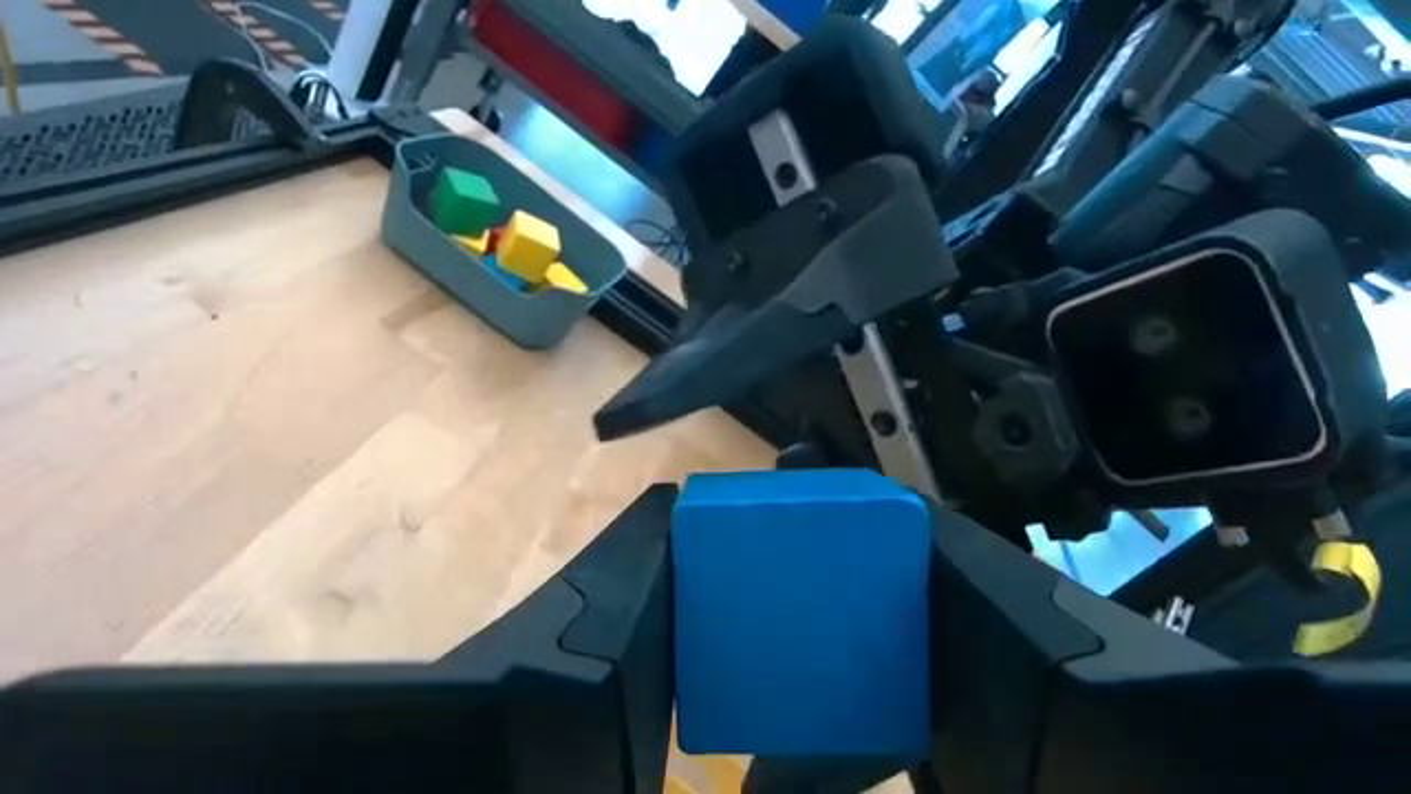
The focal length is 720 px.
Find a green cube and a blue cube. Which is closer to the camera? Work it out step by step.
Green cube: at (464, 195), depth ≈ 43.8 cm
Blue cube: at (801, 543), depth ≈ 8.2 cm
Comparison: 8.2 < 43.8
Answer: blue cube
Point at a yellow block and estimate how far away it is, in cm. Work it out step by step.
Position in the image: (525, 252)
Edge pixels: (502, 234), (555, 260)
Span in the image = sqrt((555 - 502)^2 + (260 - 234)^2) = 59 px
Real span ≈ 3.8 cm
Distance = focal length * real span / span in the image = 720 * 3.8 / 59 = 46.4 cm
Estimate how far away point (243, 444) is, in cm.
30.3
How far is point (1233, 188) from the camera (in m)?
0.181
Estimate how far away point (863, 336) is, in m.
0.159
